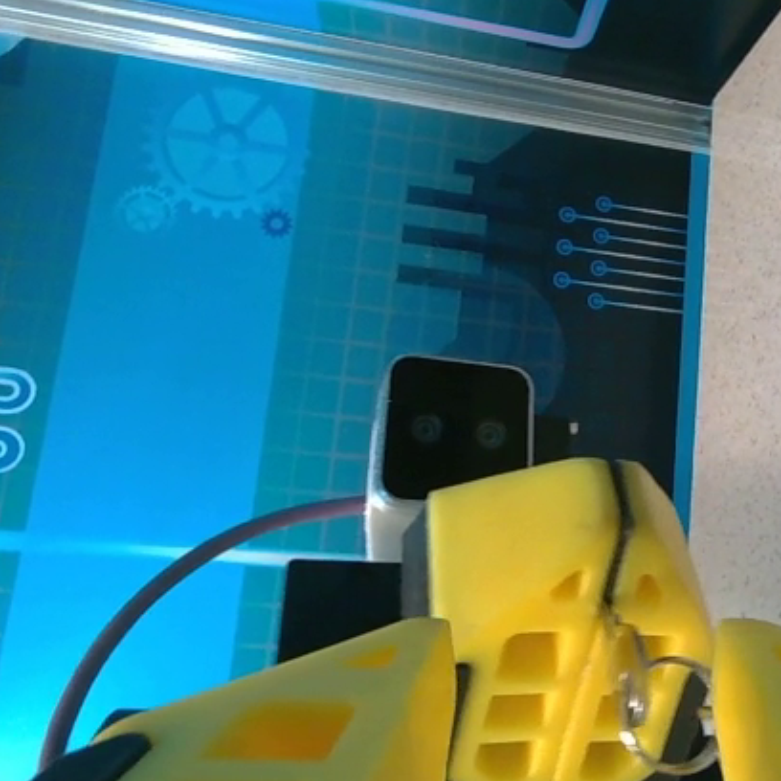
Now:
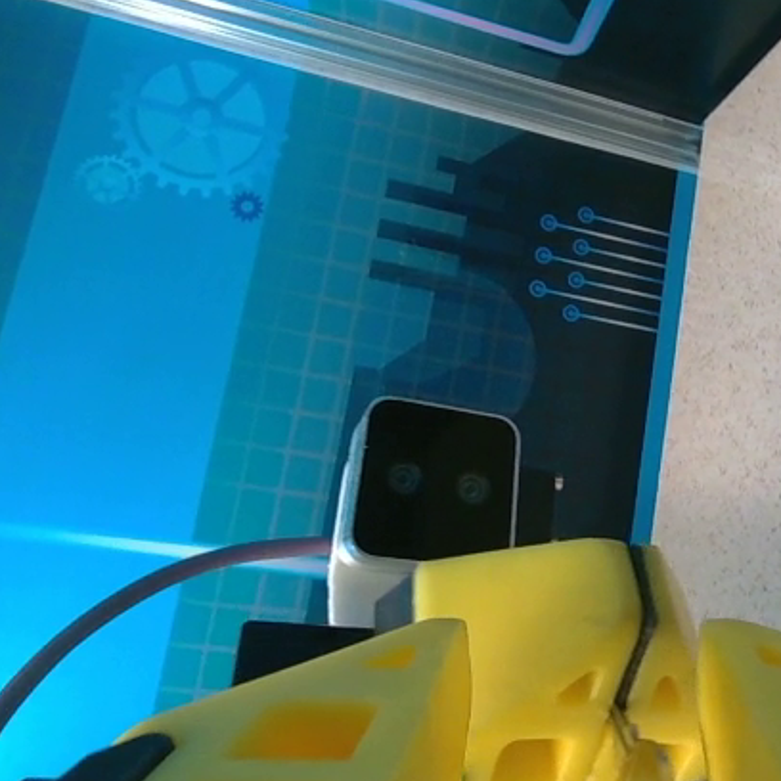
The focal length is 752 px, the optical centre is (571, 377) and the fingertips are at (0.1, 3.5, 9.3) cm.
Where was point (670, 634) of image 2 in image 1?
[647, 535]
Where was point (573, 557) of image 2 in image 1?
[561, 474]
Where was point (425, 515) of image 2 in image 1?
[450, 462]
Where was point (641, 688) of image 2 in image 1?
[625, 584]
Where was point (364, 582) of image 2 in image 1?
[394, 523]
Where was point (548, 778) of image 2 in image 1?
[550, 666]
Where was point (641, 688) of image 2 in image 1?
[625, 584]
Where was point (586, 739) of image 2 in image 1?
[580, 632]
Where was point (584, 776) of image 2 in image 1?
[582, 665]
